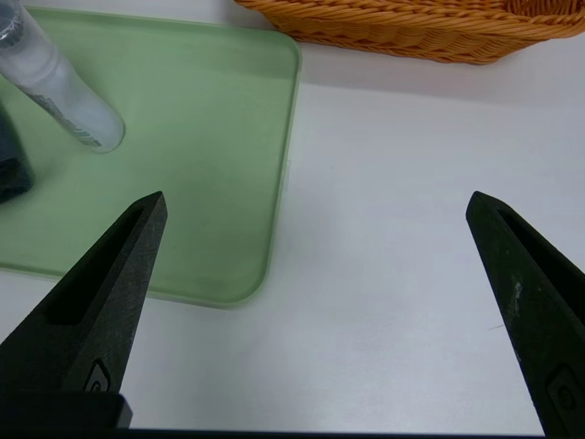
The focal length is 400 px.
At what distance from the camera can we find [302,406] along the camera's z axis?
31.1 cm

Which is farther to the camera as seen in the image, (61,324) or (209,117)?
(209,117)

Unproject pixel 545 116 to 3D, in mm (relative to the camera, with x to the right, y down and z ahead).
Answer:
(238, -97, 377)

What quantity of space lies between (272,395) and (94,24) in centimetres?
40.6

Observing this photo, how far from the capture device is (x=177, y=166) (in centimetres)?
36.4

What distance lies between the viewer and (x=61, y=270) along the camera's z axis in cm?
34.0

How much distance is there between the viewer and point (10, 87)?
1.273 feet

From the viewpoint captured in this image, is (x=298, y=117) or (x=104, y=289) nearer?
(x=104, y=289)

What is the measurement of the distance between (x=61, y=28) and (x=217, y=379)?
38.6 cm

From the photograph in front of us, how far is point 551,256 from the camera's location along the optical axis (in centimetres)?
9.1

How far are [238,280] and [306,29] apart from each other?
24.0 centimetres

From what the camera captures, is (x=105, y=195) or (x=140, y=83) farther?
(x=140, y=83)

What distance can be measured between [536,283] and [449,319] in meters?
0.26

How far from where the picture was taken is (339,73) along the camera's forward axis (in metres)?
0.39

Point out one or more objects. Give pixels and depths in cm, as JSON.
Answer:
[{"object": "orange-tan basket", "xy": [423, 30], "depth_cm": 33.5}]

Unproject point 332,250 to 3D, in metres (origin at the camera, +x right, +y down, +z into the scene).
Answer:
(0.034, 0.027, 0.344)

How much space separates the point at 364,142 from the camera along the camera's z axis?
371 millimetres

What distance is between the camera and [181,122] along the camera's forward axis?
0.38 meters
